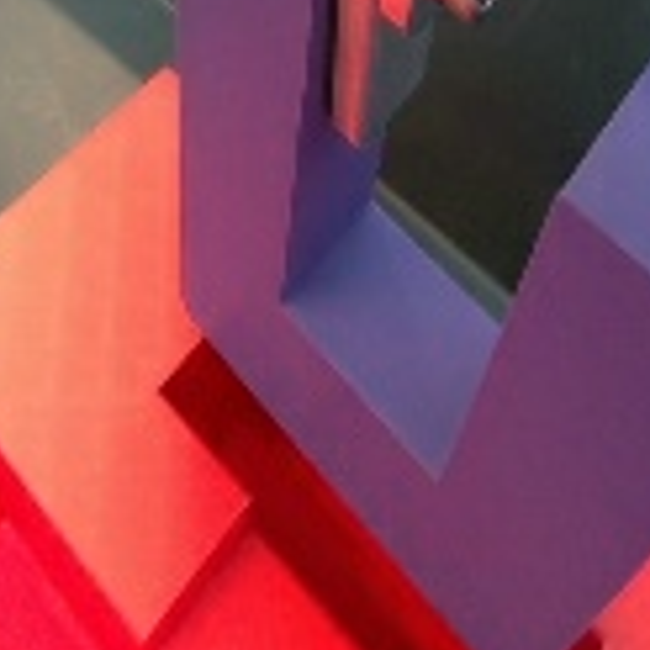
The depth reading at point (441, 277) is 7.3 inches.
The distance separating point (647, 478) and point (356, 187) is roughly 3.0 inches.
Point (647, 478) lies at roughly 4.8 inches from the camera.
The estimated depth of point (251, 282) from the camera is 7.0 inches.
